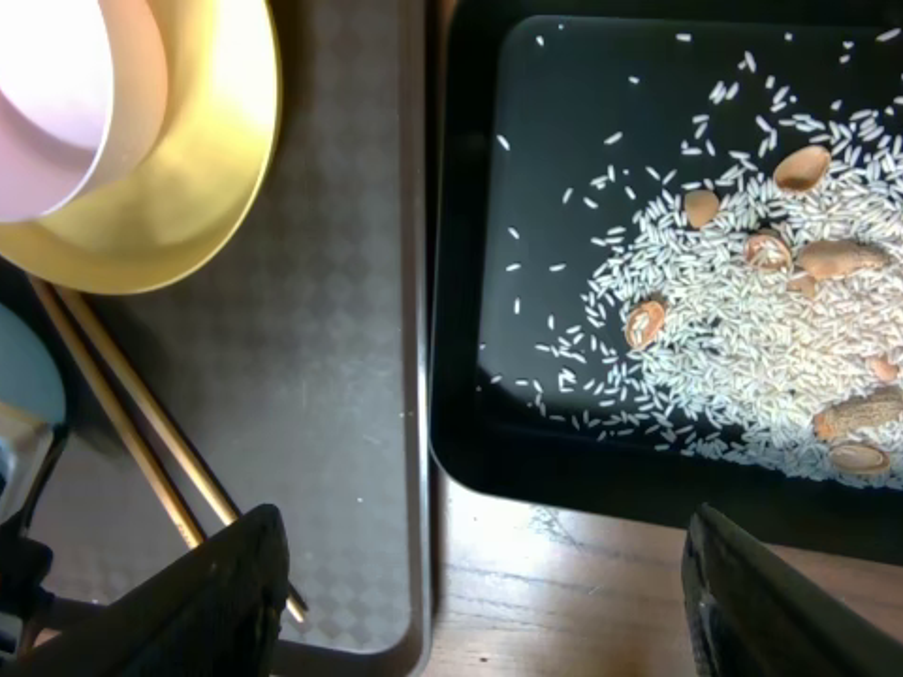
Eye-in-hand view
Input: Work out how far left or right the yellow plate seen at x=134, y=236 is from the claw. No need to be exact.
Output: left by 16cm
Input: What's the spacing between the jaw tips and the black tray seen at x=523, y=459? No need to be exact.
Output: roughly 17cm
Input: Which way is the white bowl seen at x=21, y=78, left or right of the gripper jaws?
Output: left
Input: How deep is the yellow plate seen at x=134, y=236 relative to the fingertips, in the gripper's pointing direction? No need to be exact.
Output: roughly 20cm
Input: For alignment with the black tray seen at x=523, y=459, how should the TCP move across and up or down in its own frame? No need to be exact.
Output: right by 2cm and down by 9cm
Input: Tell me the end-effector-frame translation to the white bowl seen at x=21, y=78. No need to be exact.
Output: left by 20cm, up by 6cm and forward by 21cm
